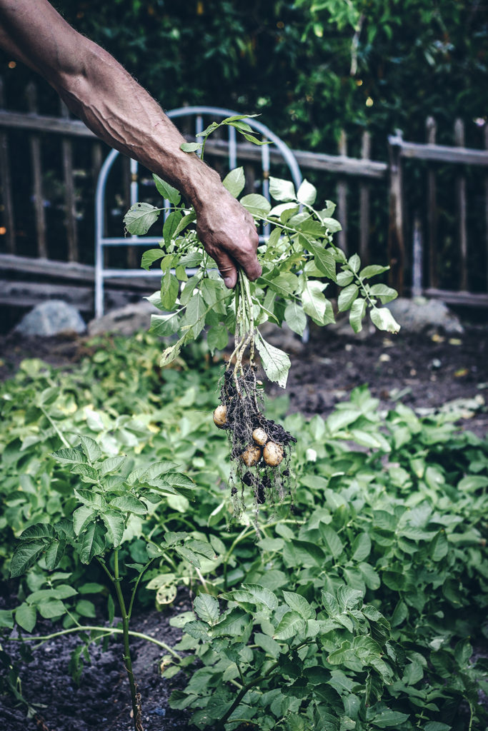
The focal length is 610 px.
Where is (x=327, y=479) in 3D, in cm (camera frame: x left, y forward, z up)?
(-23, 169, -32)

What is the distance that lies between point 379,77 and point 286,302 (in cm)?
504

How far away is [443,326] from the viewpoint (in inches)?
192

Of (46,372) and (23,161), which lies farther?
(23,161)

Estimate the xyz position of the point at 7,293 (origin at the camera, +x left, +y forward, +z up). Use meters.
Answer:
(2.04, 5.25, 0.62)

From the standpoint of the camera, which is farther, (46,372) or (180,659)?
(46,372)

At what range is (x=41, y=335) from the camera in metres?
4.85

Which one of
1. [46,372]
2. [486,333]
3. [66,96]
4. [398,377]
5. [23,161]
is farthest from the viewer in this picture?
[23,161]

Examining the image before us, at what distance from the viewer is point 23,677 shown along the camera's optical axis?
142 centimetres

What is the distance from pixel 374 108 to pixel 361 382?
3.10 meters

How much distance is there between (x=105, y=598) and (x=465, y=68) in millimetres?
5630

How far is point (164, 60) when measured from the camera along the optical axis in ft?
16.7

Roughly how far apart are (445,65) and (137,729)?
231 inches

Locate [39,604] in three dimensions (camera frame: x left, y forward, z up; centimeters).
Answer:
(44, 131, -52)

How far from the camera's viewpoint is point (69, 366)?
3367 millimetres

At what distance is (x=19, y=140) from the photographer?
5.65 meters

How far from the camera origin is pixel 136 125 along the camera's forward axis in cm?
113

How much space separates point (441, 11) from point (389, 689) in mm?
5388

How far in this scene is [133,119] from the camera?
44.6 inches

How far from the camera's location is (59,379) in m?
3.00

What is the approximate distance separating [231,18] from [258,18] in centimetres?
38

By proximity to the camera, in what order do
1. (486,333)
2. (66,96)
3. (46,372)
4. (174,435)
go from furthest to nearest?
(486,333) → (46,372) → (174,435) → (66,96)

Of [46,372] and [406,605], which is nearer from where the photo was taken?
[406,605]
